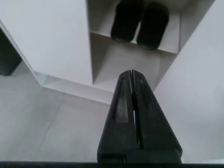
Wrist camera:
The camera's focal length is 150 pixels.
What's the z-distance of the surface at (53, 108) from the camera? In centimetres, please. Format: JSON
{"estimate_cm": 85.1}
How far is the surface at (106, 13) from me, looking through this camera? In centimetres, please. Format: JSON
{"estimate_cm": 60.7}
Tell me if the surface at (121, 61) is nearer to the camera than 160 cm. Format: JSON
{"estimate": true}
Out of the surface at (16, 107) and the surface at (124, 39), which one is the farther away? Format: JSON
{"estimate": "surface at (16, 107)"}
